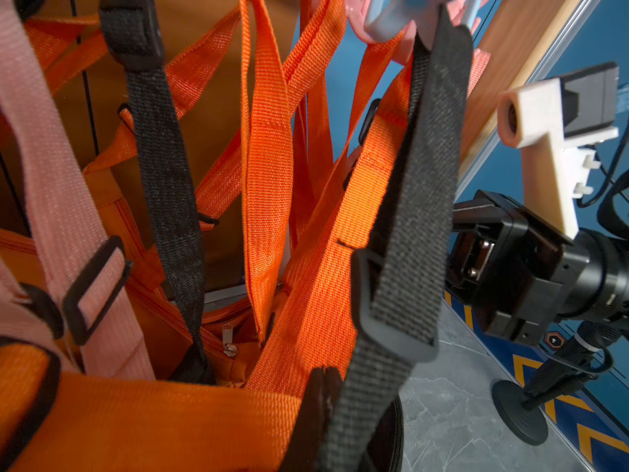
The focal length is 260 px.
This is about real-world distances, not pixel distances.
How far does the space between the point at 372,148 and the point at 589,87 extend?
0.114m

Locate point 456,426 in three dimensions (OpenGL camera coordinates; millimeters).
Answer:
(272, -340, -497)

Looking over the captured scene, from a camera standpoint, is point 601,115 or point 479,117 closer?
point 601,115

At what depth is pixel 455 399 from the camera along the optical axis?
538mm

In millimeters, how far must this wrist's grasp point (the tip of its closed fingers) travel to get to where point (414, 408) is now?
511

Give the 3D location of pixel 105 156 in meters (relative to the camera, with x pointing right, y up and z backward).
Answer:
(-0.175, 0.063, -0.230)

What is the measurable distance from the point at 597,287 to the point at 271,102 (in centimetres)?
22.1

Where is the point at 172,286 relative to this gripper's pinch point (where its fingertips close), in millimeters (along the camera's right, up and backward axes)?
(-90, 21, -68)

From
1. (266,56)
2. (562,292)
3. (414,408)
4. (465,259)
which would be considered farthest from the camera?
(414,408)

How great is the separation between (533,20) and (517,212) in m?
0.133

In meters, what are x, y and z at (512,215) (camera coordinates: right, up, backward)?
(0.128, 0.012, -0.164)

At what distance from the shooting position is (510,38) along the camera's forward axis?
0.191 metres

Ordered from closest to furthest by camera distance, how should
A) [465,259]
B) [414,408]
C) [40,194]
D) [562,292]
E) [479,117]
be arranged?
[40,194] → [562,292] → [465,259] → [479,117] → [414,408]

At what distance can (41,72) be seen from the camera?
8.9cm

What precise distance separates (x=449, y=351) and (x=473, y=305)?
535mm

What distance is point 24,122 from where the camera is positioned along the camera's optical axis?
3.32 inches

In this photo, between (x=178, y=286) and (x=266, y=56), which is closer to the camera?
(x=266, y=56)

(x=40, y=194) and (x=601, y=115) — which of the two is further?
(x=601, y=115)

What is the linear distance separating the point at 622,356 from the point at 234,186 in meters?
0.817

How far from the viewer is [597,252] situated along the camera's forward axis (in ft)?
0.528

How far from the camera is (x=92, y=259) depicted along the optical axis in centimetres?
12.4

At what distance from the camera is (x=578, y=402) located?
584 mm

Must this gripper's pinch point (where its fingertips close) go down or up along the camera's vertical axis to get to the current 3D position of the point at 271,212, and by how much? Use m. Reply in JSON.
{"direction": "up", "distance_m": 0.062}

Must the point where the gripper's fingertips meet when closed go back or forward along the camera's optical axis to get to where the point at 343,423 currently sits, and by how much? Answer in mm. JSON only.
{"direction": "back", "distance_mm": 43}

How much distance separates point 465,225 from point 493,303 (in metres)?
0.050

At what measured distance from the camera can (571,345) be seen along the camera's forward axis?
0.453 metres

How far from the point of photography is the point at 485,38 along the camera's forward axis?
0.207 metres
